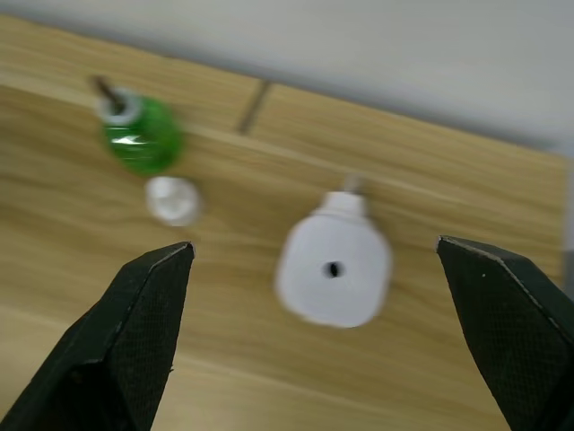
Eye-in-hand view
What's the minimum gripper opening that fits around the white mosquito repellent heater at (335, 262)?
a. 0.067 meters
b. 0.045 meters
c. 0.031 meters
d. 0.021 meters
a
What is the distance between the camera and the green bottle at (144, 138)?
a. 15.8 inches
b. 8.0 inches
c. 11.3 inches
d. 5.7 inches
b
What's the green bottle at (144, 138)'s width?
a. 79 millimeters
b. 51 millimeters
b
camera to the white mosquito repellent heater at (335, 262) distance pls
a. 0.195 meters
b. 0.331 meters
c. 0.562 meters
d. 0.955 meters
a
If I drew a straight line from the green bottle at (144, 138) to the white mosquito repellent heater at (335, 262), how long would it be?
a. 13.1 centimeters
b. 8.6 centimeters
a
